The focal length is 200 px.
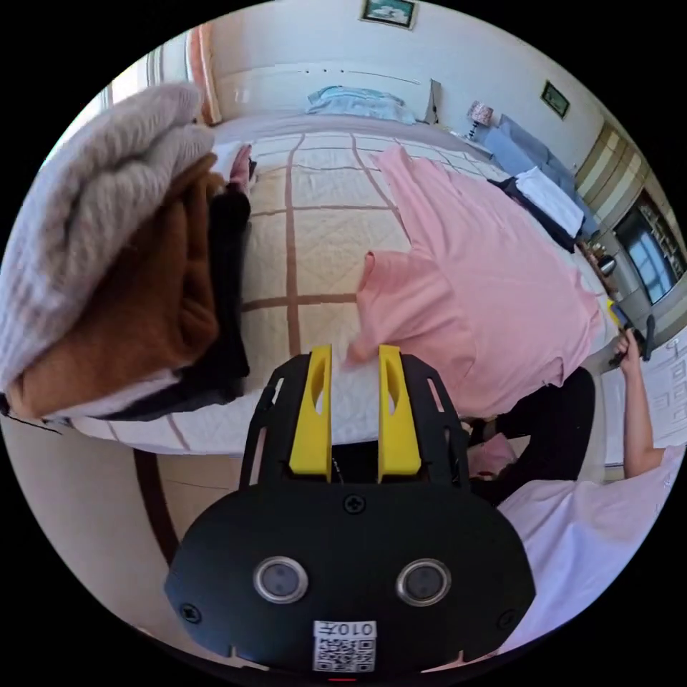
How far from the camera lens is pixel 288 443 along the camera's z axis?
6.8 centimetres

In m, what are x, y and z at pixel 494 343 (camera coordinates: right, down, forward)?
(0.236, -0.013, 0.268)

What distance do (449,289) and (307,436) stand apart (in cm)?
30.3

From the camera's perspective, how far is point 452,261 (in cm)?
30.3

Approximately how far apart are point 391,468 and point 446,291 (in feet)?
0.962

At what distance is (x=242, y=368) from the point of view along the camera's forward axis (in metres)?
0.161

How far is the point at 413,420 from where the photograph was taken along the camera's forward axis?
77 millimetres

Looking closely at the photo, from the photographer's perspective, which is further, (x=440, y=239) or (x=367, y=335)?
(x=440, y=239)

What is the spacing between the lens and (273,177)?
377 mm

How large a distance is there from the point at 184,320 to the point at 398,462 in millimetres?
144

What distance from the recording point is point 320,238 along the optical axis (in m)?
0.299

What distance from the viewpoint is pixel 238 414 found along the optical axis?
234mm

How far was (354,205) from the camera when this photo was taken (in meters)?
0.342

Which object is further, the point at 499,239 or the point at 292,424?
the point at 499,239

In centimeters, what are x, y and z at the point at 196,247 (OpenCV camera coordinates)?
(-12.8, -8.8, 13.0)

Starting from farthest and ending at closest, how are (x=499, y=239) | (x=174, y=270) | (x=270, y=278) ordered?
(x=499, y=239)
(x=270, y=278)
(x=174, y=270)

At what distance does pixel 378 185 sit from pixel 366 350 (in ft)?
1.387

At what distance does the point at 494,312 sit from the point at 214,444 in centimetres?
48.9

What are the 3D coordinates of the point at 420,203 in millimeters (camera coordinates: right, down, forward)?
(169, -336, 367)

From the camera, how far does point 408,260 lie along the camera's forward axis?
29.6 centimetres

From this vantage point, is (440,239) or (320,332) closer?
(320,332)

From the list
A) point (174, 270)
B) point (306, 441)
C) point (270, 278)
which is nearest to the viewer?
point (306, 441)

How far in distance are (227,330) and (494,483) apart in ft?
2.005
